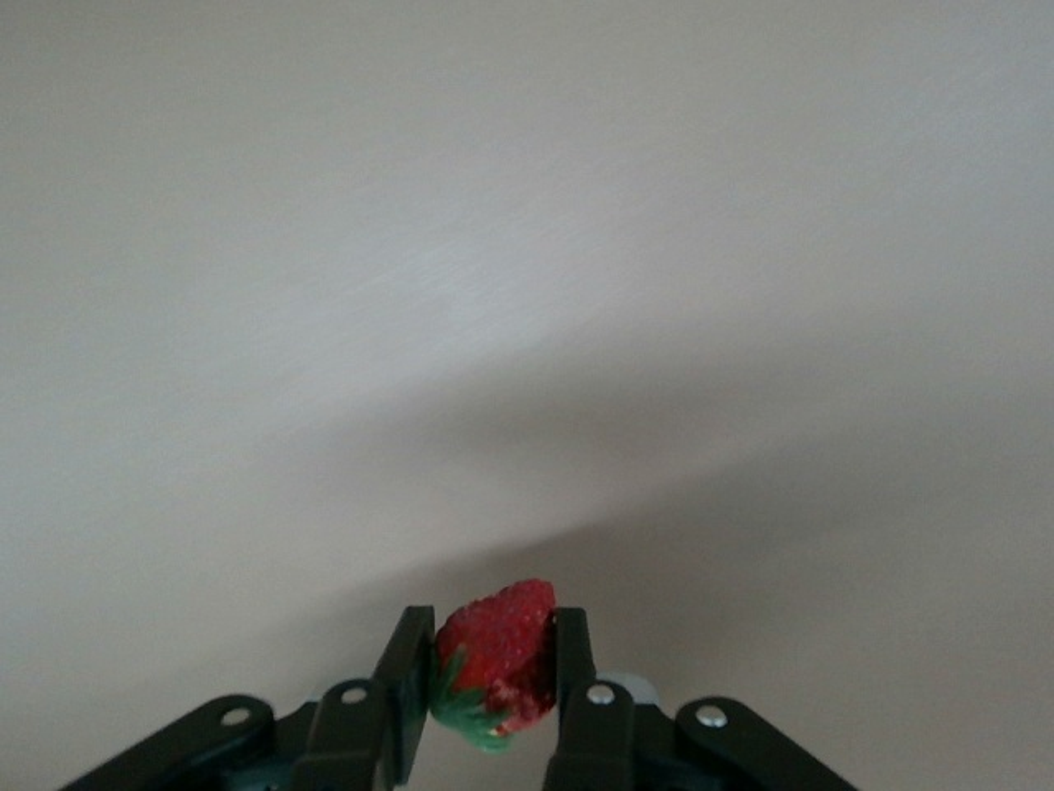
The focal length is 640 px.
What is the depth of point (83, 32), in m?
0.20
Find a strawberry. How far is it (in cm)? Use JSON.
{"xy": [494, 663], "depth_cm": 13.9}
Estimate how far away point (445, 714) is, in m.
0.14
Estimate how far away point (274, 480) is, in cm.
21.8
